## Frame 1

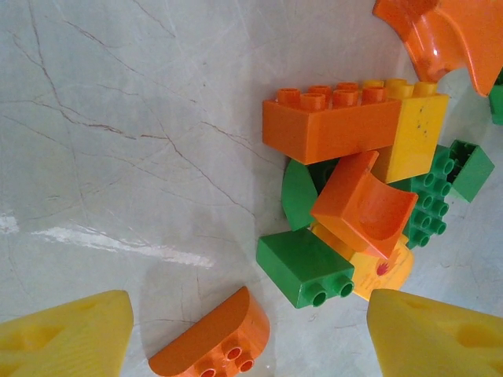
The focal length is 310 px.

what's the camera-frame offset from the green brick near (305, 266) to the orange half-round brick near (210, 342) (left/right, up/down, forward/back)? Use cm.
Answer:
left by 4.5 cm, down by 4.1 cm and forward by 1.1 cm
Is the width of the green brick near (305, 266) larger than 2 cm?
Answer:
yes
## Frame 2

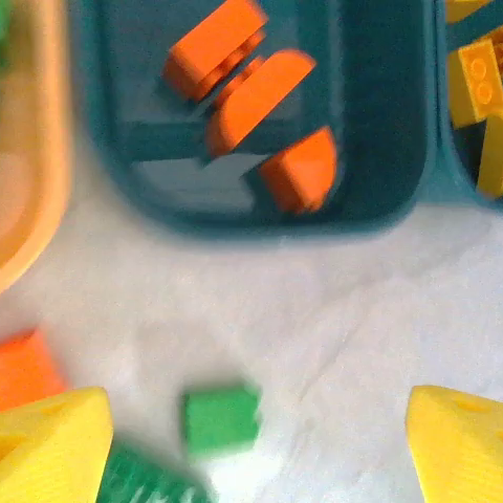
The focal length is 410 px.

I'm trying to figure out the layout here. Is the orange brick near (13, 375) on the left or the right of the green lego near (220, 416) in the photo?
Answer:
left
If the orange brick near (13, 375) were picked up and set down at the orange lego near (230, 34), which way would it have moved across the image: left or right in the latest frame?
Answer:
right
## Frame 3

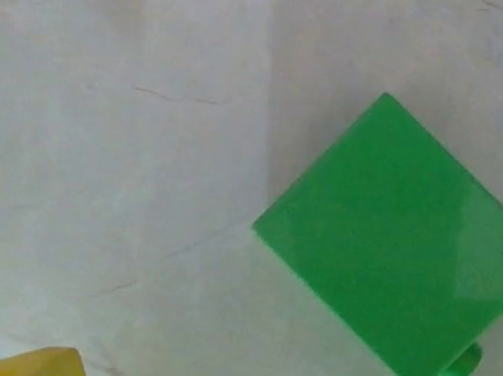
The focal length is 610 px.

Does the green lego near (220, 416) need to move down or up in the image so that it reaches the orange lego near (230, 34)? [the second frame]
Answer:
up
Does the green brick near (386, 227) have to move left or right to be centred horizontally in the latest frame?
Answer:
left
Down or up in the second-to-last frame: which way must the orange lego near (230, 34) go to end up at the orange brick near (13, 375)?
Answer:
down
